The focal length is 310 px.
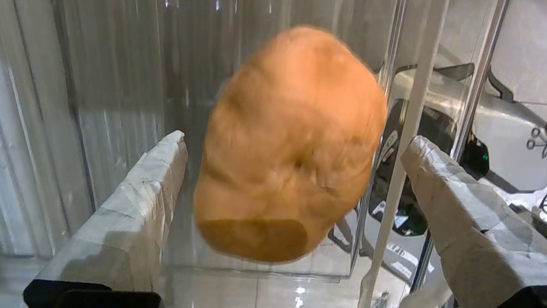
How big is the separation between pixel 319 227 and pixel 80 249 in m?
0.076

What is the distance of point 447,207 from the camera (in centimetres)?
9.7

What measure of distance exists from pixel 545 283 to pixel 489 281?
12 mm

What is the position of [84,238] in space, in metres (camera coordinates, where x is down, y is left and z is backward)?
(0.023, 0.051, -0.081)

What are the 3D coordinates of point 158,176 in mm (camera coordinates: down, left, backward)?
(8, 39, -103)

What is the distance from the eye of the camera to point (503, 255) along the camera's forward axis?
7.5 cm

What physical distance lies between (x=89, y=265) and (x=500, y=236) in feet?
0.346

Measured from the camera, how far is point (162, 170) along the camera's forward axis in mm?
107

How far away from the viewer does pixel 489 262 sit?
7.8cm

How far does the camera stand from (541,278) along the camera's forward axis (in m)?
0.069

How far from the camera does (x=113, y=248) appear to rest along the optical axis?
0.078 metres

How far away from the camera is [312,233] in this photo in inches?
4.44

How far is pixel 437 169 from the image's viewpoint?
0.106 meters

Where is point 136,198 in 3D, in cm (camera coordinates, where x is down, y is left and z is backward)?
(1.4, 4.3, -9.4)

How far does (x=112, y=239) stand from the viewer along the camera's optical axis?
81 millimetres
